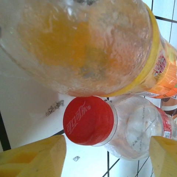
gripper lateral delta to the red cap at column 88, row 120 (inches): 0.4 left
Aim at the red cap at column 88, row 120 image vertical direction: up
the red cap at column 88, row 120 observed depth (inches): 3.2
